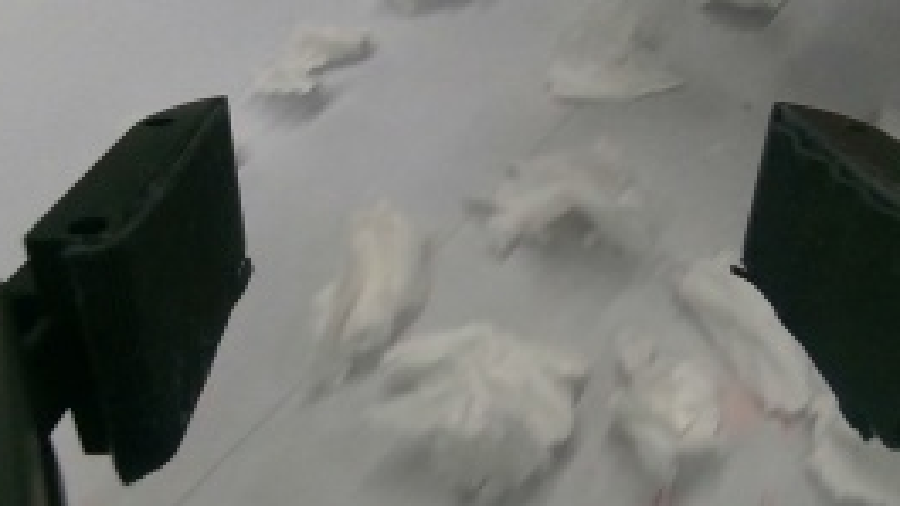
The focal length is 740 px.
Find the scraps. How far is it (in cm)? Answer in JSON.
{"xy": [480, 388], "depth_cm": 19.8}
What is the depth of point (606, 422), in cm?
19.1
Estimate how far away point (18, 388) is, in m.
0.063
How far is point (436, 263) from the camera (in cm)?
22.4
